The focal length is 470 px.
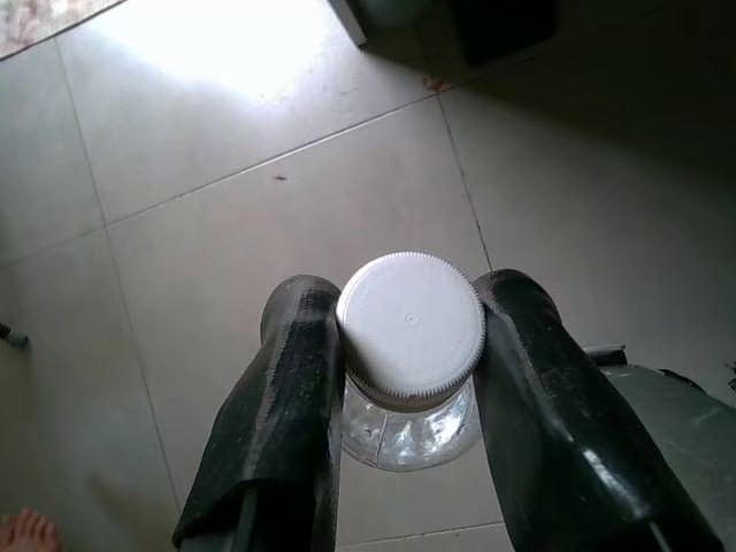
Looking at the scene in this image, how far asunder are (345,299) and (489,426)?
0.03 meters

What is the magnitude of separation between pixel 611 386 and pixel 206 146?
766 mm

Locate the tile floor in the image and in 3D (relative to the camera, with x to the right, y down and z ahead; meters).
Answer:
[231, 207], at (-0.220, -0.106, 0.736)

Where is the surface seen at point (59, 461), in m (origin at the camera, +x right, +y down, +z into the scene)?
(-0.585, 0.350, 0.872)

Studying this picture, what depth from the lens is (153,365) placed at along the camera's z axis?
806 millimetres

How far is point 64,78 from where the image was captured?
2.643ft

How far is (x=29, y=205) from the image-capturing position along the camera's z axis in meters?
0.86

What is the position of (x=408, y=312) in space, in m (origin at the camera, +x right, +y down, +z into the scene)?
(0.007, 0.007, 0.083)

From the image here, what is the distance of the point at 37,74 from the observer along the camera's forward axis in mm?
825

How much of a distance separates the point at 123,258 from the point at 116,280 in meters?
0.04

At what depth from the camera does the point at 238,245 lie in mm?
736

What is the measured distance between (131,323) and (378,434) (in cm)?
82.8

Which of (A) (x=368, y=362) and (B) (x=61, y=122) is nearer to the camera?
(A) (x=368, y=362)

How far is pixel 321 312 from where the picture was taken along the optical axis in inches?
3.09

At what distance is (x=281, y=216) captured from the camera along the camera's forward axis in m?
0.71

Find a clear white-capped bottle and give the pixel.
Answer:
[409,327]

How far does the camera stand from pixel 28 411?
0.89 meters

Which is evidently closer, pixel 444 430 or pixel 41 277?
pixel 444 430
